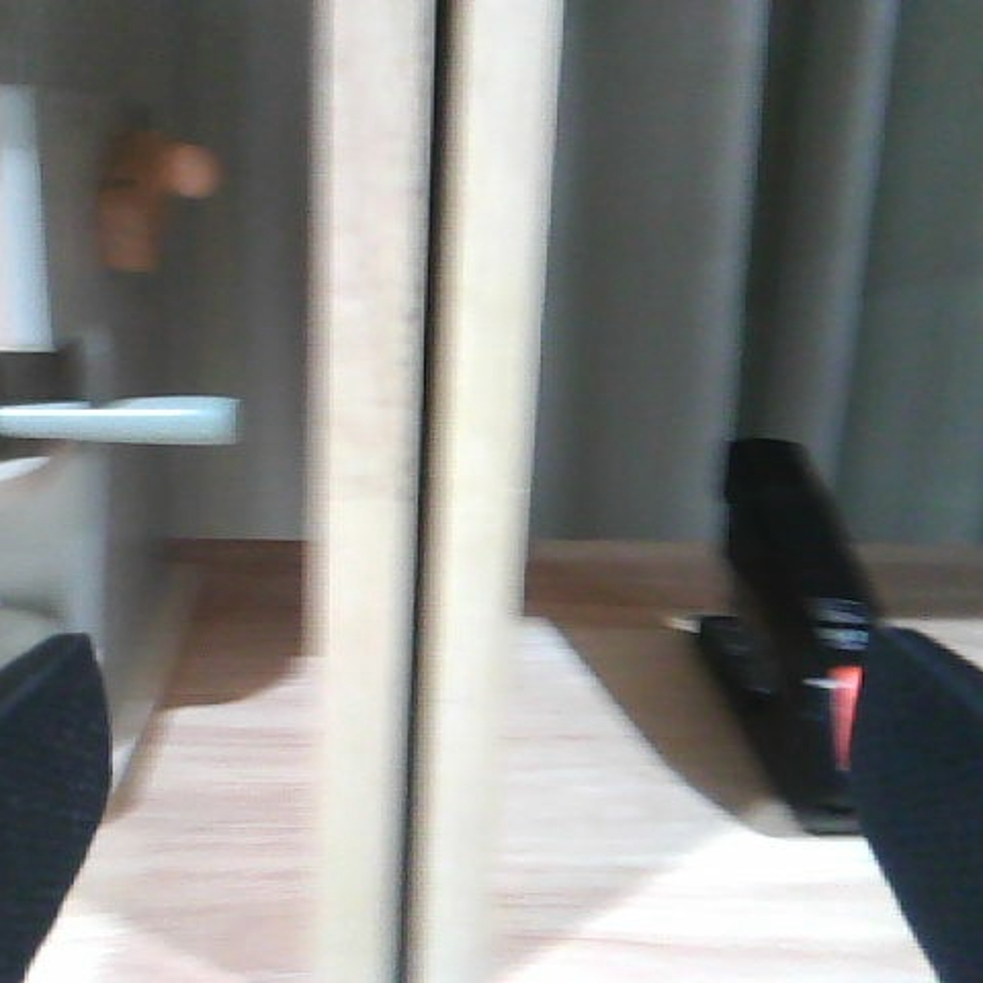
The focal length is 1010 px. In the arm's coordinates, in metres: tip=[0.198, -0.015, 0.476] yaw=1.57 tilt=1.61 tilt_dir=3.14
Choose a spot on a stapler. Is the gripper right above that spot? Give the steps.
Stapler: pixel (793, 617)
Going straight down, the gripper lands: below the picture
Gap right in the picture: about 0.109 m
Gap up in the picture: about 0.186 m
Picture right, in the arm's axes = (cos(yaw), sin(yaw)) = (cos(1.57), sin(1.57)) = (0.001, 1.000)
Picture up, in the arm's axes = (-sin(yaw), cos(yaw)) = (-1.000, 0.001)
Move = gap right * picture right + gap up * picture up = 0.109 * (0.001, 1.000) + 0.186 * (-1.000, 0.001) = (-0.186, 0.109) m
New position = tip + move = (0.198, -0.015) + (-0.186, 0.109) = (0.012, 0.094) m
Length of the move = sqrt((-0.186)^2 + 0.109^2) = 0.216 m
Lined up (within 0.02 m)? 0.216 >= 0.02, so no
